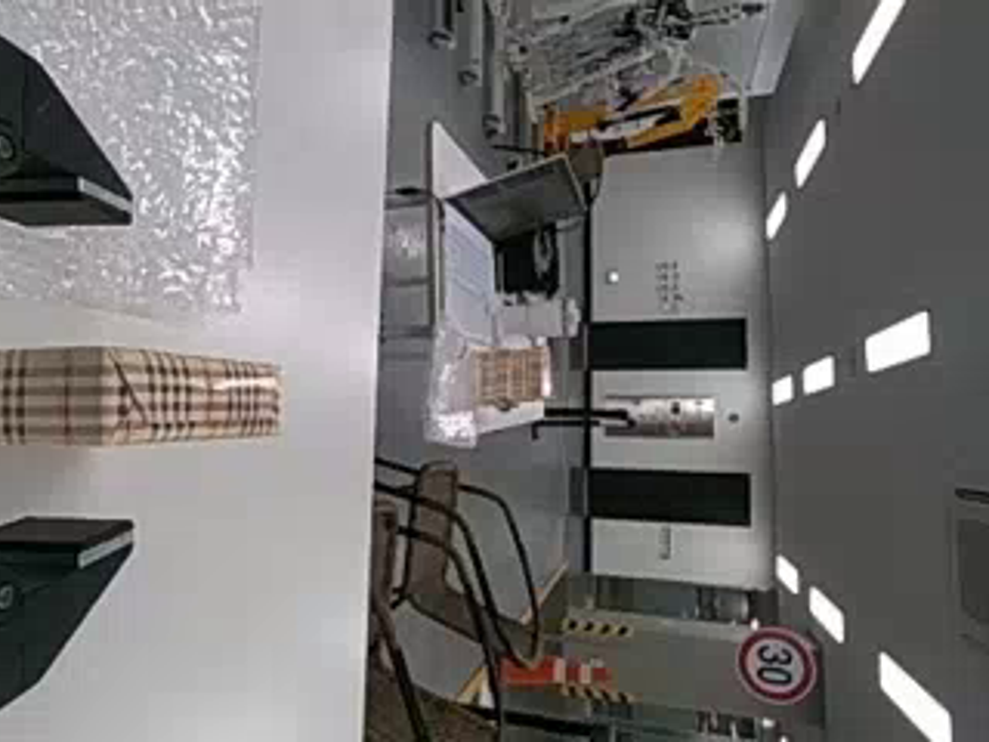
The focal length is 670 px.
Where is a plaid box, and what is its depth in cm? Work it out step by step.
Location: (50, 394)
Edge pixels: (75, 347), (75, 443)
Size in pixels = 443 − 347 = 96 px
Physical size ≈ 2.9 cm
Distance from the camera = focal length × physical size ÷ size in pixels = 670 × 2.9 ÷ 96 = 20.2 cm
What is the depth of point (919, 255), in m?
4.394
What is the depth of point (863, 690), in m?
5.414
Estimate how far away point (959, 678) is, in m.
3.771
